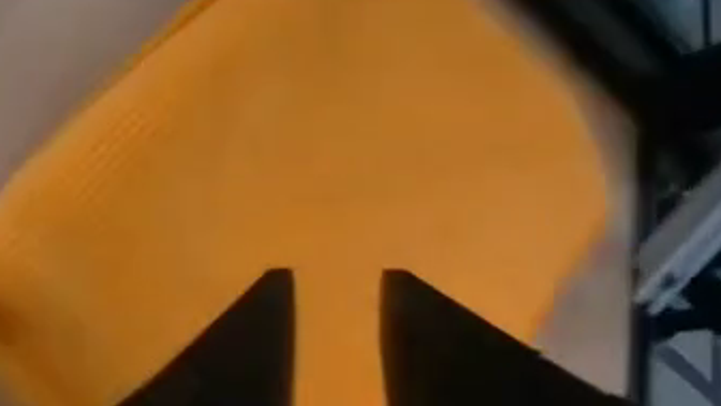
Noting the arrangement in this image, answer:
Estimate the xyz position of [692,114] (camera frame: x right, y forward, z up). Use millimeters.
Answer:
(167, 371, 45)

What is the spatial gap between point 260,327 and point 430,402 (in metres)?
0.02

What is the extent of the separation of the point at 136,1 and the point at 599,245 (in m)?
0.23

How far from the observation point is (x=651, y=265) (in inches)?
13.35

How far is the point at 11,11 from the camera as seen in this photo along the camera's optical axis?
166 millimetres

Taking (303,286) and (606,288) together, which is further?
(606,288)

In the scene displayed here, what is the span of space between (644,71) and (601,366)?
0.505ft

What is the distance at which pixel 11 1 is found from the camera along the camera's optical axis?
16.7 centimetres

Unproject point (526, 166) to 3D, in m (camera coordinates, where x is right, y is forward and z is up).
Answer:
(0.060, 0.261, 0.013)

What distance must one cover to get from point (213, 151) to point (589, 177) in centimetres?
14.7

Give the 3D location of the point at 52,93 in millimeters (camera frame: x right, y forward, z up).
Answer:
(-78, 168, 28)

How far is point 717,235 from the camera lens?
335 mm

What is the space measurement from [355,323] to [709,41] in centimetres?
26.3

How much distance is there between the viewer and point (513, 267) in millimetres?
248

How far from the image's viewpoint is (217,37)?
7.86 inches

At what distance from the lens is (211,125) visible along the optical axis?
0.19 metres

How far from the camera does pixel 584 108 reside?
352mm

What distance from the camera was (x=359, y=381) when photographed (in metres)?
0.20

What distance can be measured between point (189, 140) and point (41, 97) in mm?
40
